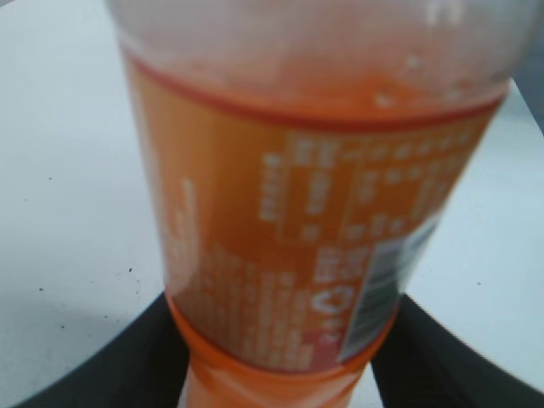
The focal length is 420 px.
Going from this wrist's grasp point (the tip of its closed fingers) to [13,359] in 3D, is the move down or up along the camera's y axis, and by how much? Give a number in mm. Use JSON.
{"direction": "down", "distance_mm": 27}

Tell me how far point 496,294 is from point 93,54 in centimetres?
33.4

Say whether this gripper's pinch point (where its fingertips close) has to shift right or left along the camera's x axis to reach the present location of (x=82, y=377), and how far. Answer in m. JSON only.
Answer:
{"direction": "left", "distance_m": 0.036}

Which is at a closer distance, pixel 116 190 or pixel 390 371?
pixel 390 371

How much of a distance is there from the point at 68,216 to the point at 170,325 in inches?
5.54

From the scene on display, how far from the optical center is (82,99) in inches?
11.67

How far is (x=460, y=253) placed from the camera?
0.213 metres

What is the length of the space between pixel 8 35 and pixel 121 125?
0.593 feet

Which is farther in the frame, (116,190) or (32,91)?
(32,91)

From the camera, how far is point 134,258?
19.4 centimetres

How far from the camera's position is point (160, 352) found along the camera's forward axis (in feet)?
0.295

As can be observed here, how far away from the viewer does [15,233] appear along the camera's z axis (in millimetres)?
200

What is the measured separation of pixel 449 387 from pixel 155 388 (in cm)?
5.7

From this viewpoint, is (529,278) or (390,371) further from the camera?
(529,278)

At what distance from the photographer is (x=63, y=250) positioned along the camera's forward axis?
195mm

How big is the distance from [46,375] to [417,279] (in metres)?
0.159

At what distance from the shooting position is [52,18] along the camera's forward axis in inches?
15.63

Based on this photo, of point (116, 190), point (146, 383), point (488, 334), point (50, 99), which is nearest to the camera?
point (146, 383)

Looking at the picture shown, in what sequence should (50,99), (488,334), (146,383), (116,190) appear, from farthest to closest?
1. (50,99)
2. (116,190)
3. (488,334)
4. (146,383)

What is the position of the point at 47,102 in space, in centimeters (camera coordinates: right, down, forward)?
(-15.4, -6.0, 29.0)

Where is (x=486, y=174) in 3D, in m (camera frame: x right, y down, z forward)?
(0.133, -0.010, 0.262)

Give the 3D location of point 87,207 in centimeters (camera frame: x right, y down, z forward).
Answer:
(-9.5, 0.9, 21.7)

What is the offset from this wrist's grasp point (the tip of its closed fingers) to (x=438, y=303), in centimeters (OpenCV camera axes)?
(7.2, 1.6, 7.1)

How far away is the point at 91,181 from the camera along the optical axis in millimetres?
233

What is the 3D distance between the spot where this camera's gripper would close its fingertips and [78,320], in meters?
0.096

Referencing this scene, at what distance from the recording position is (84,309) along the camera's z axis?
0.566ft
